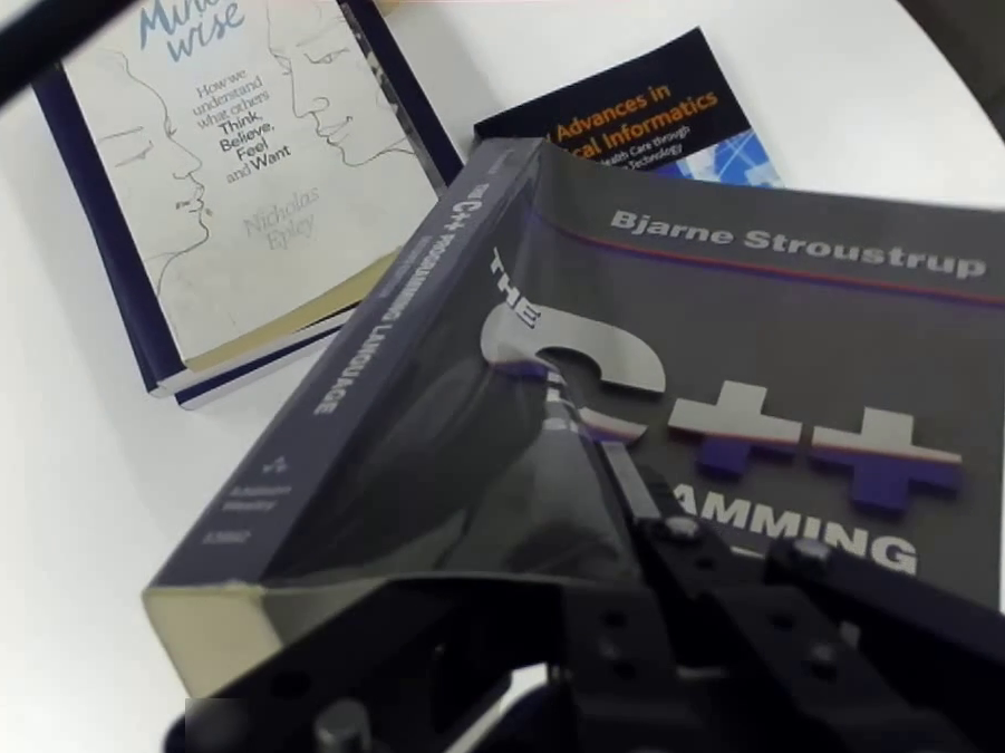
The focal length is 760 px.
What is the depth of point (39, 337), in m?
0.474
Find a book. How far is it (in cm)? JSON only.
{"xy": [257, 148], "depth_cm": 40.6}
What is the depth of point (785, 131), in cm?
47.8
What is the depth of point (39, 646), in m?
0.437
